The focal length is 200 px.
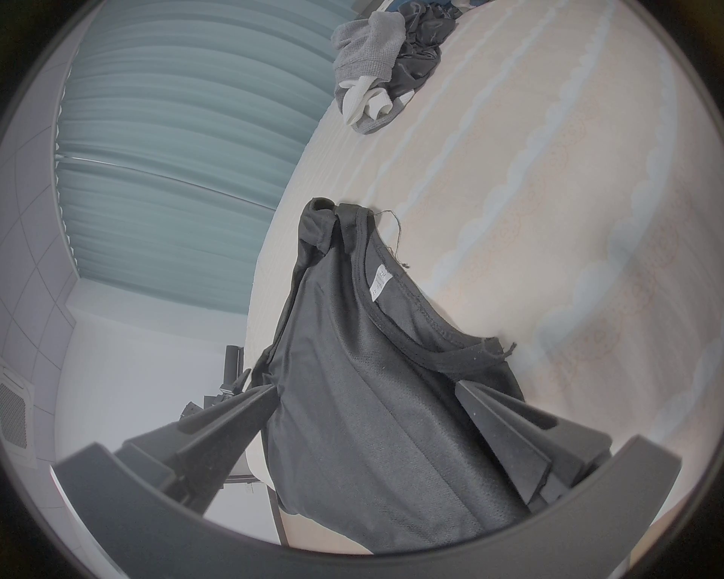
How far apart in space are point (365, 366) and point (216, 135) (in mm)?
1703

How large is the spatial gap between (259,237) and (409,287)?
1.888 metres

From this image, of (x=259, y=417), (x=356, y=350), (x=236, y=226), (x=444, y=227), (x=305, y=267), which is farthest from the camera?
(x=236, y=226)

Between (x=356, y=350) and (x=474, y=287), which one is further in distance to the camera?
(x=356, y=350)

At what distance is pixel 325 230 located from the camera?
211mm

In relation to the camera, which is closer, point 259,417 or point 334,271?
point 259,417

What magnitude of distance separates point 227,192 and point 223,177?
131mm

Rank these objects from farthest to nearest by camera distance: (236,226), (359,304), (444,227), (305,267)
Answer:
(236,226), (305,267), (359,304), (444,227)

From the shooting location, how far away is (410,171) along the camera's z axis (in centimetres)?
17.6

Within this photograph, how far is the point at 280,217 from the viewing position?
0.877 metres

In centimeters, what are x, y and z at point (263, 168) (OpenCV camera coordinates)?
(-74.4, -90.8, 122.8)

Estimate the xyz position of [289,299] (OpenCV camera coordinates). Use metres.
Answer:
(-0.144, 0.021, 0.376)

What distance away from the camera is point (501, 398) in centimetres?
6.4

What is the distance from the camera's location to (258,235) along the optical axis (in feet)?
5.427

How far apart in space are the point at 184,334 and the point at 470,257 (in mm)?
2840

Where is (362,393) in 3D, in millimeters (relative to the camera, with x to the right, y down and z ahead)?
(1, 91, 158)

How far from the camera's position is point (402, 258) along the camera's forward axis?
16.6 cm

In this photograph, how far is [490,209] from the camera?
0.353ft

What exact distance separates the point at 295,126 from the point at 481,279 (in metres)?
1.564

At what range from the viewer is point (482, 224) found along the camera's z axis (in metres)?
0.111

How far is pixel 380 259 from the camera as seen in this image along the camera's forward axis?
18.7 cm

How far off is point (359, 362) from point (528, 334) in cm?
11.7

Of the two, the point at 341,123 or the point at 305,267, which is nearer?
the point at 305,267
